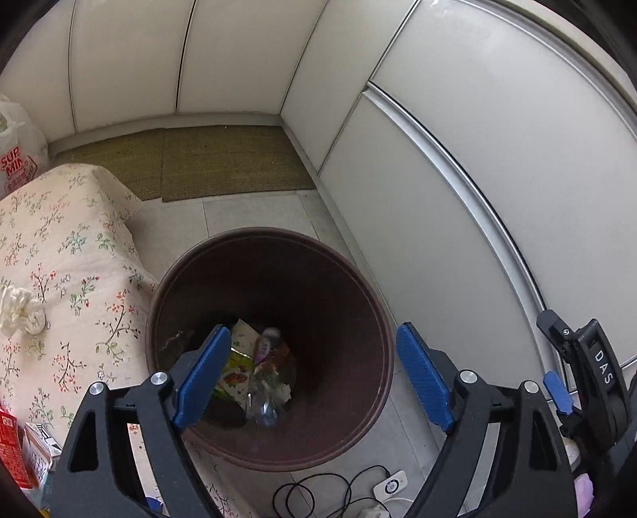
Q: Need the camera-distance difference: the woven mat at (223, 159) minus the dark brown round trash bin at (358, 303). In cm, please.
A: roughly 41.4 centimeters
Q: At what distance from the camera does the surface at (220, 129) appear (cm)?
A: roughly 78.3 centimeters
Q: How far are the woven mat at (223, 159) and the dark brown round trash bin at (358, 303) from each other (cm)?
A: roughly 66.7 centimeters
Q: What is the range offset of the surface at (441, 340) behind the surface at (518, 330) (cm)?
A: roughly 14.2 centimeters
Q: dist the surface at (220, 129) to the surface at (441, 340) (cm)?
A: roughly 96.9 centimeters
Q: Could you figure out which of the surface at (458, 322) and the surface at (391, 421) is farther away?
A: the surface at (391, 421)
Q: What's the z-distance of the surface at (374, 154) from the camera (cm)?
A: roughly 48.3 centimeters
